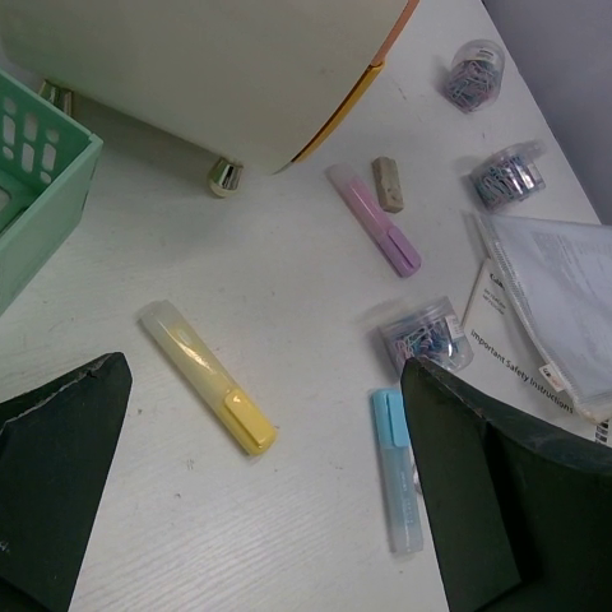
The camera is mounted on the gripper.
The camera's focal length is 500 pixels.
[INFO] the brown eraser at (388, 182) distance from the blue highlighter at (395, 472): 264 mm
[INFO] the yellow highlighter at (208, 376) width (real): 23 mm
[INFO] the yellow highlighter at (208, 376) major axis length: 119 mm
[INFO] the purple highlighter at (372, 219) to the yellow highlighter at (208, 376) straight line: 215 mm
